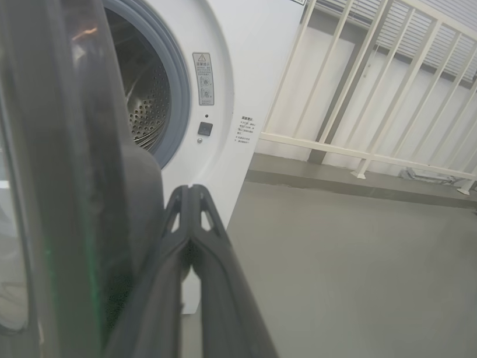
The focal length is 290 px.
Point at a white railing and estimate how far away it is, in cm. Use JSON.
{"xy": [469, 123], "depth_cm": 167.3}
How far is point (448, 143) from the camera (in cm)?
169.8
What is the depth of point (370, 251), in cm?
108.0
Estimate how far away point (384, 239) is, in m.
1.182
